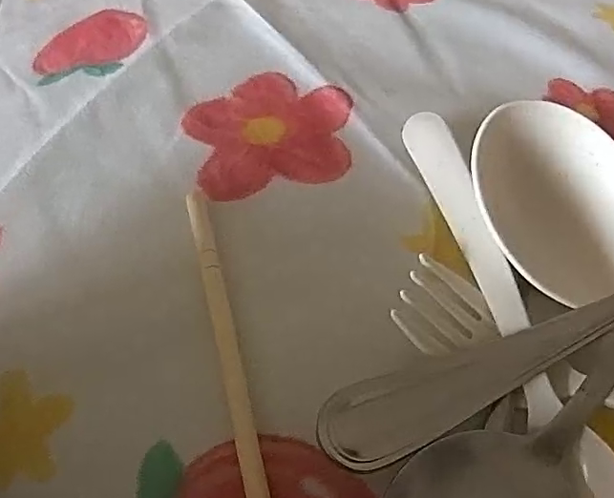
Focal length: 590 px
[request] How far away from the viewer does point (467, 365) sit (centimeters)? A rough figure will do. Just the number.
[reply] 14
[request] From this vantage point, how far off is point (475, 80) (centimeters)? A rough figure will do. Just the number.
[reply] 20
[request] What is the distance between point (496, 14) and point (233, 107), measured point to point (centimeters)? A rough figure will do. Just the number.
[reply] 12
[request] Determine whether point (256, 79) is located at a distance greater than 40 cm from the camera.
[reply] No
